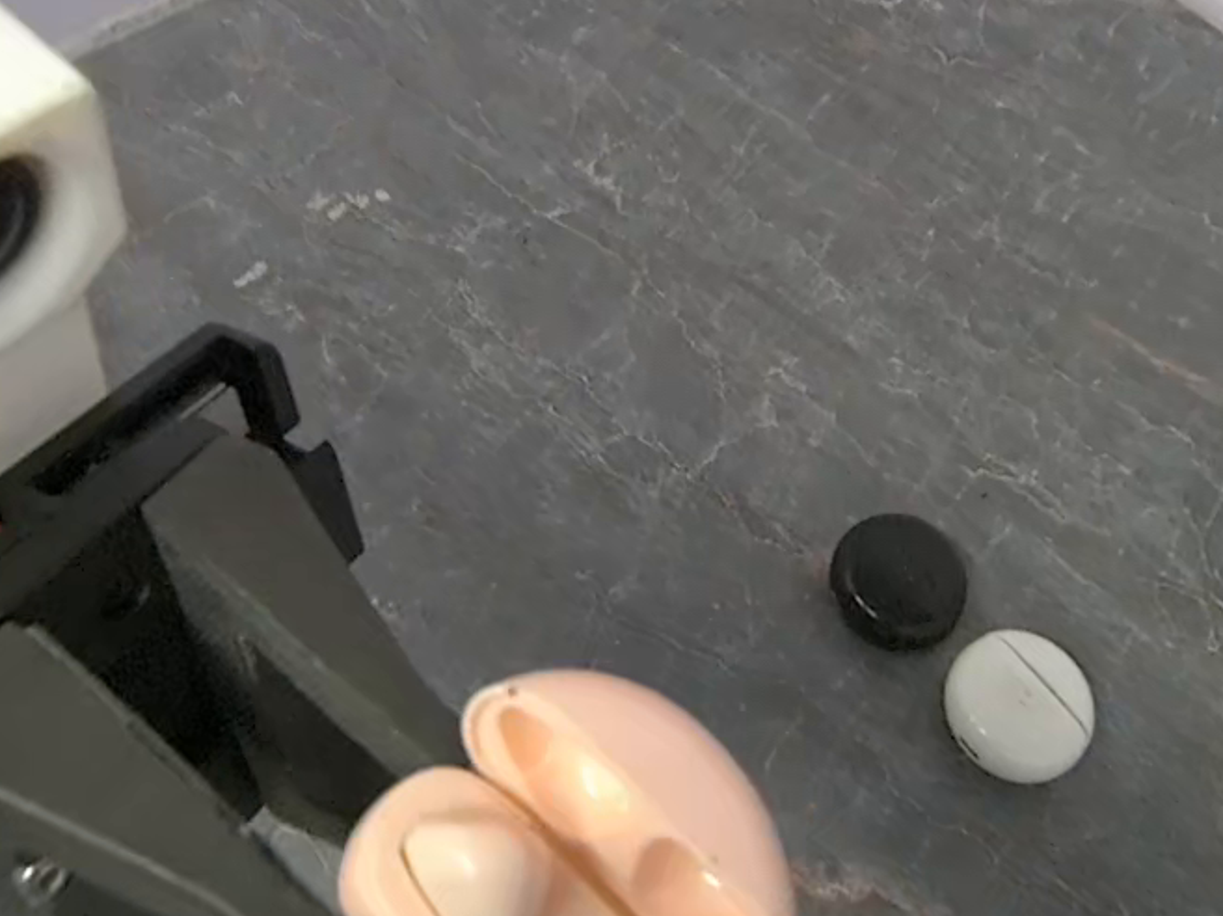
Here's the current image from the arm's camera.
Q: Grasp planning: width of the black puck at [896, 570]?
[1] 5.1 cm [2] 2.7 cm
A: [1] 5.1 cm
